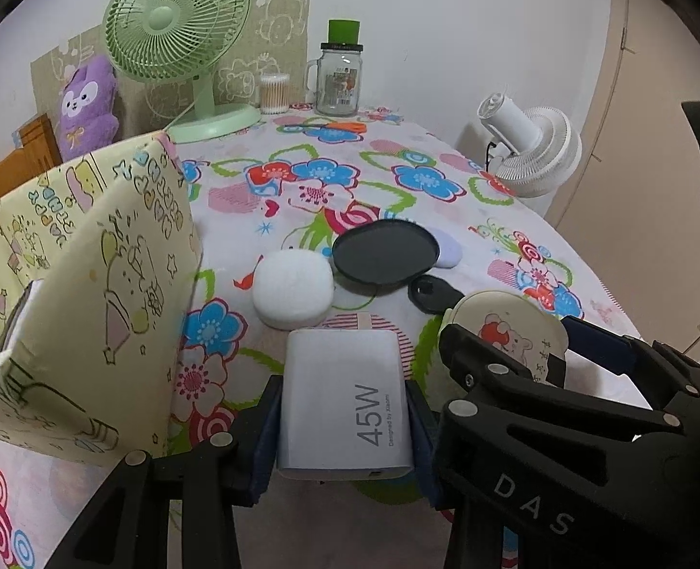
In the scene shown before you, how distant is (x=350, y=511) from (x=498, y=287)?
17.5cm

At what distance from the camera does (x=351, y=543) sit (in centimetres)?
8.9

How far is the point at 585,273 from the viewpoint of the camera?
23.4 cm

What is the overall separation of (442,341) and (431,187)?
0.720 ft

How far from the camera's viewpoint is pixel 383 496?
0.105 m

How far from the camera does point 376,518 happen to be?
0.320 feet

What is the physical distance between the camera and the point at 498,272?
21.0cm

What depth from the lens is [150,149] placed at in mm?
111

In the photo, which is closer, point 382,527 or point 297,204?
point 382,527

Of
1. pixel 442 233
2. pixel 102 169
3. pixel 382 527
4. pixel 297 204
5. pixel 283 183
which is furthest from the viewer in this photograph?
pixel 283 183

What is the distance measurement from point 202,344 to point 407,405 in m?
0.116

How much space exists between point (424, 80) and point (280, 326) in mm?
715

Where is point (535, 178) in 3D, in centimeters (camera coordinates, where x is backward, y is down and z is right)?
(-57.0, -25.6, 43.4)

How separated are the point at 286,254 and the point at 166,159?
9.2 centimetres

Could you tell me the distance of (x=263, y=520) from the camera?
92 mm

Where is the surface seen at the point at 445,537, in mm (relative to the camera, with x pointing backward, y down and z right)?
(-91, 110, 44)

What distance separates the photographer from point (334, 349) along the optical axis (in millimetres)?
110

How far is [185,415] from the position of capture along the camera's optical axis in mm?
120

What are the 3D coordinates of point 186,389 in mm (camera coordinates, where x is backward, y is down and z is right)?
(-130, 53, -84)

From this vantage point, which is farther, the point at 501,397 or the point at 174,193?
the point at 174,193

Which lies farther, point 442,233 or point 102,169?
point 442,233

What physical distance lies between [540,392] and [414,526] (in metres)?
0.085

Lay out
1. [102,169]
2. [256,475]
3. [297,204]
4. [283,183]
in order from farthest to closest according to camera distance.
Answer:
[283,183], [297,204], [102,169], [256,475]
